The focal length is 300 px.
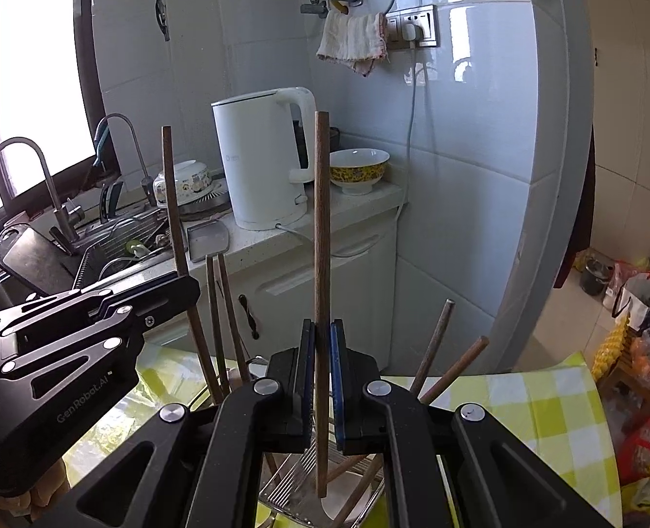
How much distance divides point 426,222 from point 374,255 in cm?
15.6

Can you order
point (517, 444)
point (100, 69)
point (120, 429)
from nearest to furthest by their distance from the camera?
point (517, 444) < point (120, 429) < point (100, 69)

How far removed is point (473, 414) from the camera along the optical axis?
6.6 centimetres

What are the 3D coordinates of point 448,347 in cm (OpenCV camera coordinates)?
(33.4, 22.7, 74.0)

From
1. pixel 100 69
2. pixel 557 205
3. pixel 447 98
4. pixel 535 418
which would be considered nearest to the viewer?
pixel 535 418

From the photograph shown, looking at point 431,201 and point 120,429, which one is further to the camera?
point 431,201

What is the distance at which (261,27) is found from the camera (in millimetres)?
647

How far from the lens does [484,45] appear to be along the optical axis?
340 millimetres

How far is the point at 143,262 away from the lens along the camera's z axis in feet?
1.642

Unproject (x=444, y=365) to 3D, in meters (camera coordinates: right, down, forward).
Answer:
(0.346, 0.296, 0.783)

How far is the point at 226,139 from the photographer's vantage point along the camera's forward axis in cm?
47.2

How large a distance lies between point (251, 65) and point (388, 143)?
464mm

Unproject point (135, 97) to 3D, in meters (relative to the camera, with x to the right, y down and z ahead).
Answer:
(-0.578, -0.506, 0.673)

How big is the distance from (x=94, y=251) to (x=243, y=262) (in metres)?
0.529

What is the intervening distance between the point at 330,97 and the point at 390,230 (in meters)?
0.413

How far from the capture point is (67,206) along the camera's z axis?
0.650 m

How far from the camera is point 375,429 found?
0.070 meters

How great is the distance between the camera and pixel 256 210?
53.4 cm

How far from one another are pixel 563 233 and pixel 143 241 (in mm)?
1069

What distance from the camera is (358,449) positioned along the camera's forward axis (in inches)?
2.71

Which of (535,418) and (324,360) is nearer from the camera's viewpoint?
(324,360)

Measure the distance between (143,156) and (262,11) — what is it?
1.896ft

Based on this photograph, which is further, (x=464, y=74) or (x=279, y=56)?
(x=279, y=56)
